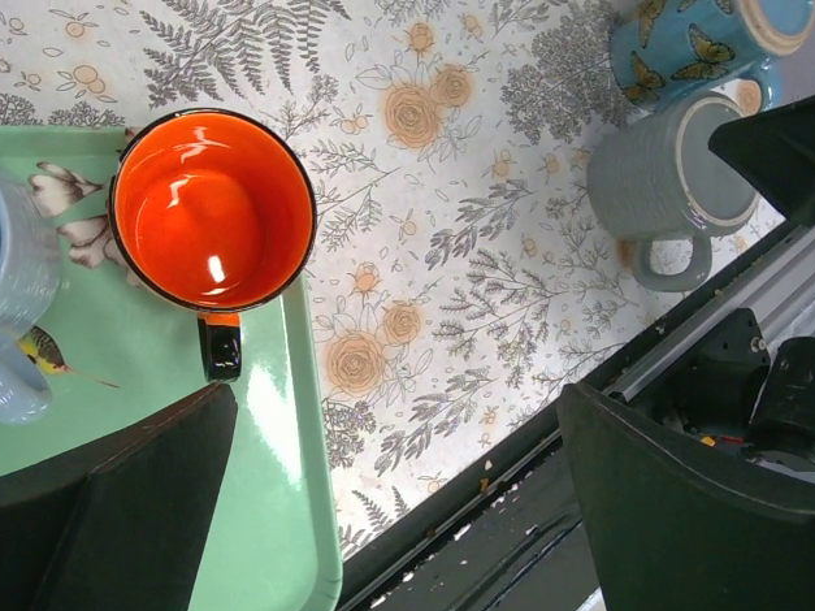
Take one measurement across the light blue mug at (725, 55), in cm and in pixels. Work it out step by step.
Actual size ≈ 12.6 cm
Opposite edges: (610, 55), (788, 55)
Size in the image = 788 - 610 = 178 px
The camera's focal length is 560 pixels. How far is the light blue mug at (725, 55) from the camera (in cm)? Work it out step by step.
Depth = focal length * actual size / size in the image = 560 * 12.6 / 178 = 39.6 cm
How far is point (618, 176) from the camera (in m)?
0.416
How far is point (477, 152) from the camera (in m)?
0.403
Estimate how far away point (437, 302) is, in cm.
38.9
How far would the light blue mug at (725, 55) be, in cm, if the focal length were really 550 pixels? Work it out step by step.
Depth = focal length * actual size / size in the image = 550 * 12.6 / 178 = 38.9 cm
